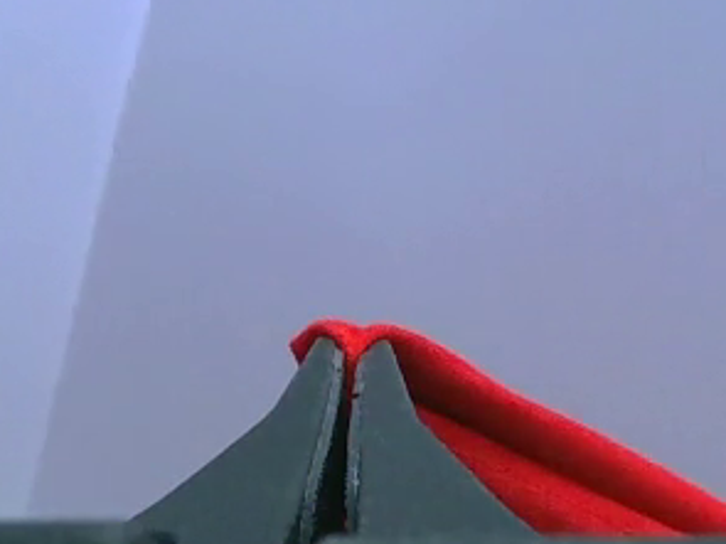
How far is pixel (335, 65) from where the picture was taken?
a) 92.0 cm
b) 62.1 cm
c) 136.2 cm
b

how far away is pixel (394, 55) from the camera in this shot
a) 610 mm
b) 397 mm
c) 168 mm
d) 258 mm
a

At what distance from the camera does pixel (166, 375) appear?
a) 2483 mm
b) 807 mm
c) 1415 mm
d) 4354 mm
b

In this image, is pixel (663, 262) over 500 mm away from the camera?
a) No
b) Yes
b

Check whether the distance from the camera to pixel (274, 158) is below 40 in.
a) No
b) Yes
b

